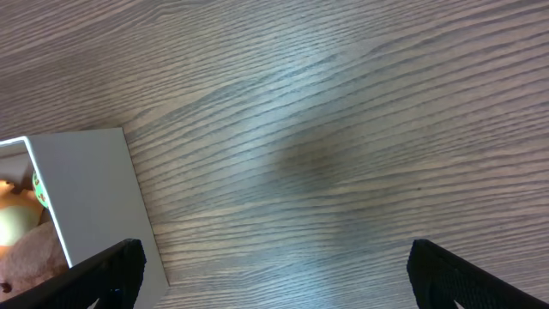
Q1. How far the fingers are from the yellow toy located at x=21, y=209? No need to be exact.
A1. Approx. 30 cm

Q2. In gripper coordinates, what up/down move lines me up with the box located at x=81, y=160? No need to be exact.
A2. Down 3 cm

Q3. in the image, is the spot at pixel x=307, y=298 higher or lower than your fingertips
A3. Lower

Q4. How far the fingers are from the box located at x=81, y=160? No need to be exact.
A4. Approx. 21 cm

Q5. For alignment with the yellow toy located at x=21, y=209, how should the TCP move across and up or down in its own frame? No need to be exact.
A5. Left 24 cm, down 9 cm

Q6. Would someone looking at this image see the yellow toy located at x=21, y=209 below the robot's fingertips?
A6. No

